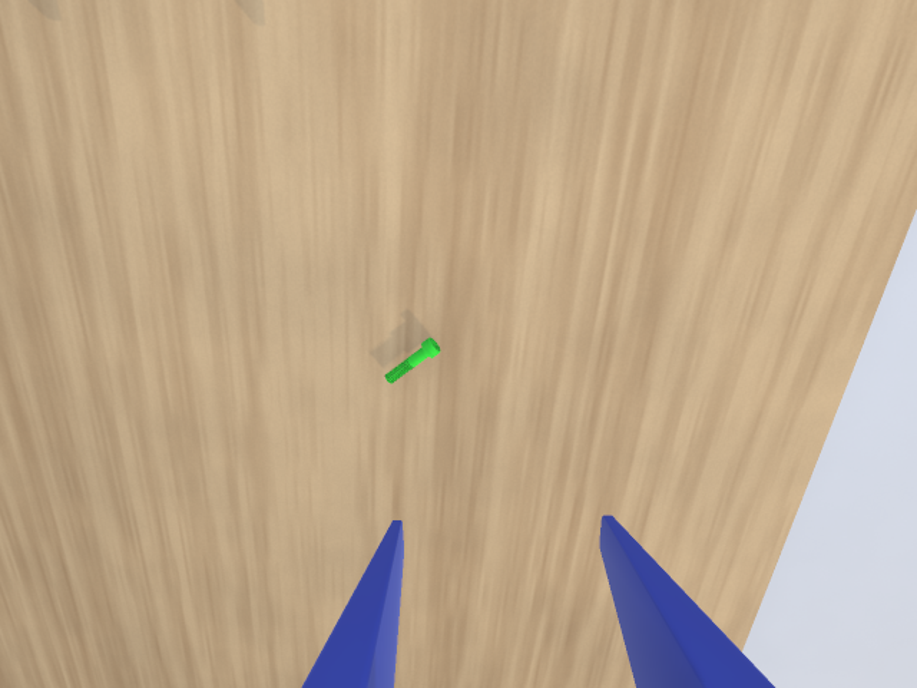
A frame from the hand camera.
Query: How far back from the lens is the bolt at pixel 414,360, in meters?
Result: Approx. 0.182 meters.
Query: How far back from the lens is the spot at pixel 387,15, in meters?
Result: Approx. 0.147 meters.
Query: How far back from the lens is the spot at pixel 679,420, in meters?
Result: Approx. 0.195 meters.
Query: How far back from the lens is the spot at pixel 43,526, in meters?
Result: Approx. 0.218 meters.
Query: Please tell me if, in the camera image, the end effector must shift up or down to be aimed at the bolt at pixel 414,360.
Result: Up.
